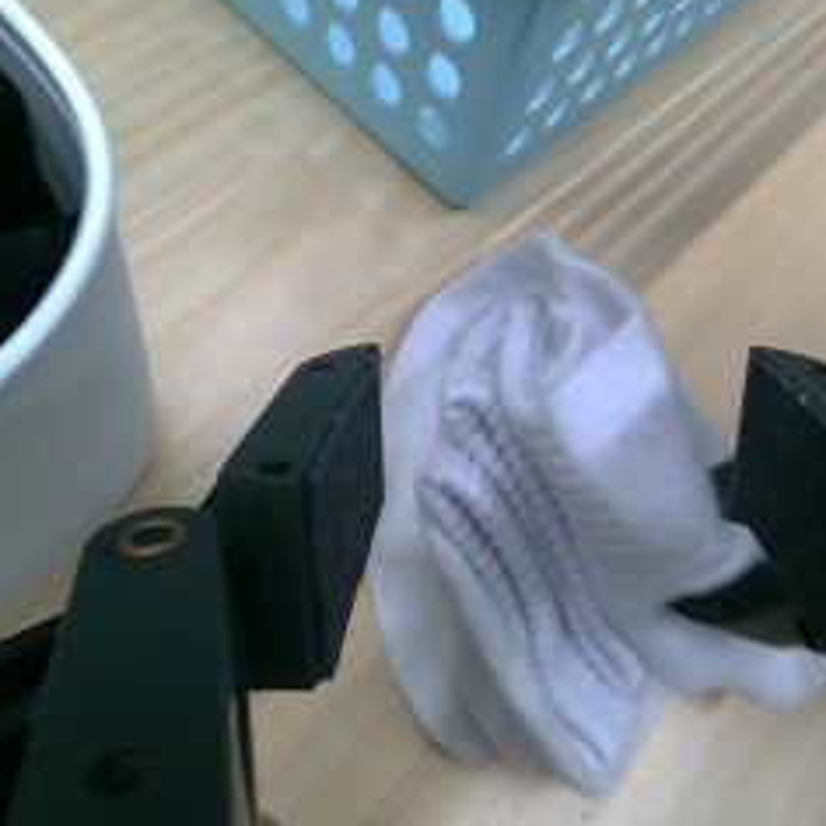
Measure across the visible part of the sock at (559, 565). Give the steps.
True size ≈ 9.8 cm
Edge pixels: (428, 305), (643, 730)
Apparent size = sqrt((643 - 428)^2 + (730 - 305)^2) = 476 px
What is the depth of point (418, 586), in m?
0.146
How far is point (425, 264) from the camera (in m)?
0.187
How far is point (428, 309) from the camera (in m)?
0.167
